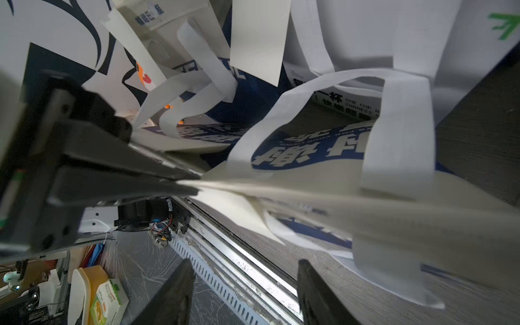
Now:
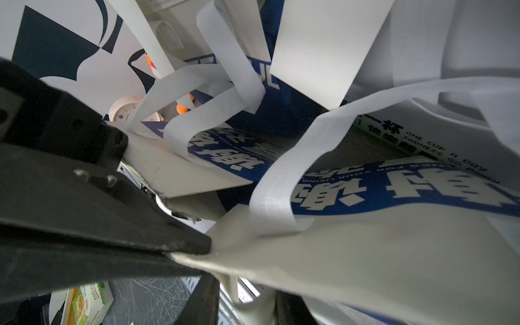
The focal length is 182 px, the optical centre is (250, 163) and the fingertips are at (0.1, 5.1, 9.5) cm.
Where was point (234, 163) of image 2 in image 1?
[219, 139]
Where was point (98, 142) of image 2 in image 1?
[115, 128]
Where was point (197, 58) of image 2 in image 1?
[181, 65]
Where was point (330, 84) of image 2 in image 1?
[268, 64]
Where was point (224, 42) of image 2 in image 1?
[199, 48]
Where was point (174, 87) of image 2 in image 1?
[165, 89]
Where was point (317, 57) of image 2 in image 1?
[261, 51]
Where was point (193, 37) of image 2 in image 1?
[176, 49]
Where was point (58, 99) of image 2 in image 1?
[94, 98]
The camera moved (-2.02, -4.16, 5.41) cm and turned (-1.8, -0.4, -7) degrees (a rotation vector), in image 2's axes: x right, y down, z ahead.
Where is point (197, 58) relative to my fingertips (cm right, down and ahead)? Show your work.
Match in image 1: (181, 65)
Lens distortion: small
Without the rotation = (181, 65) rotated by (1.8, 0.4, 7) degrees = (194, 50)
Disparity in y = 50 - 58 = -8 px, too small to triangulate
Depth: about 22.7 cm
Right of the camera: about -6.6 cm
Down from the camera: about -12.3 cm
From the fingertips = (right, down, depth) - fingertips = (-6.6, -12.3, 22.7) - (0.1, 5.1, 9.5) = (-6.7, -17.4, 13.2) cm
Is that point where the fingertips would close? no
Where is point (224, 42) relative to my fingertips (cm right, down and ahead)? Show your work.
Match in image 1: (199, 48)
Lens distortion: small, but non-square pixels can throw off triangulation
Depth: about 15.8 cm
Right of the camera: about -2.3 cm
Down from the camera: about -9.9 cm
From the fingertips = (right, down, depth) - fingertips = (-2.3, -9.9, 15.8) - (0.1, 5.1, 9.5) = (-2.4, -15.0, 6.3) cm
Is that point where the fingertips would close? no
